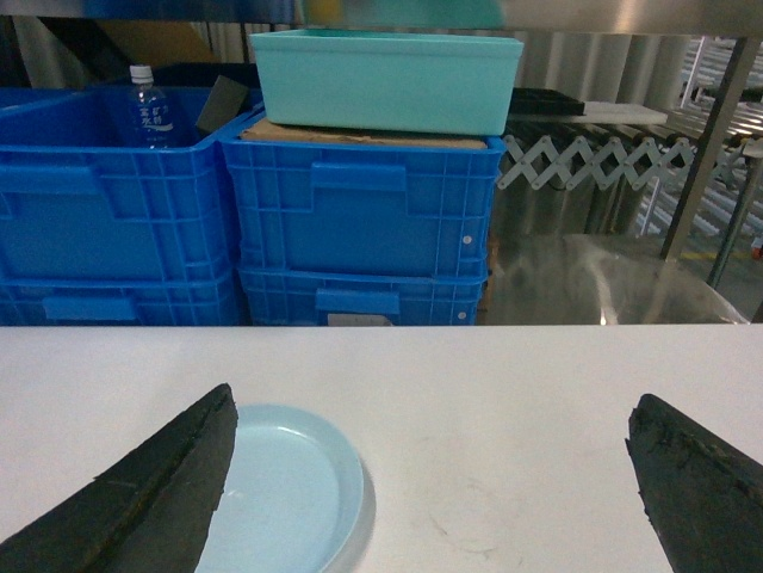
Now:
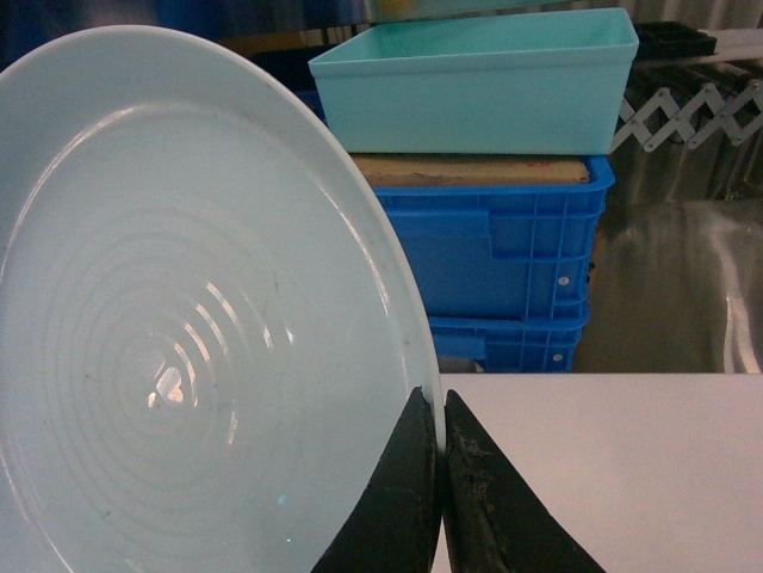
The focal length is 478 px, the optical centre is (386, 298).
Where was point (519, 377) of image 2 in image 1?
[429, 328]
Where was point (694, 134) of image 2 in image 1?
[571, 177]
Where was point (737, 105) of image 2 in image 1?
[602, 156]
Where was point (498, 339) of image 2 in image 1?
[411, 295]
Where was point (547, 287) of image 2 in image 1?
[454, 244]
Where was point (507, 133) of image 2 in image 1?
[421, 112]
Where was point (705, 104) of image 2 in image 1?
[578, 153]
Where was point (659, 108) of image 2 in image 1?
[543, 152]
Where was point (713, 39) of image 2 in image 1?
[582, 103]
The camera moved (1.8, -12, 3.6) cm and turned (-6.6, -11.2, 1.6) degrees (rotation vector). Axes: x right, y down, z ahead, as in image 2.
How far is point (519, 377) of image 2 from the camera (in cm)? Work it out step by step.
Match in image 1: (429, 328)
Lens distortion: small
Without the rotation = (429, 328) rotated by (6.6, 11.2, -1.6) degrees = (526, 270)
Shift in y = 270 − 377 = -107 px
Pixels from centre = 270 − 298 = -28 px
Depth = (focal length × move down − pixels from centre × move ahead) / shift = (478 × (-12) − (-28) × 3.6) / (-107) = (-5736 − (-100.8)) / (-107) = -5635.2 / (-107) = 52.7 cm
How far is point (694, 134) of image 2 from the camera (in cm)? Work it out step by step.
Match in image 1: (571, 177)
Lens distortion: small
Without the rotation = (571, 177) rotated by (6.6, 11.2, -1.6) degrees = (695, 92)
Shift in y = 92 − 134 = -42 px
Pixels from centre = 92 − 298 = -206 px
Depth = (focal length × move down − pixels from centre × move ahead) / shift = (478 × (-12) − (-206) × 3.6) / (-42) = (-5736 − (-741.6)) / (-42) = -4994.4 / (-42) = 118.9 cm
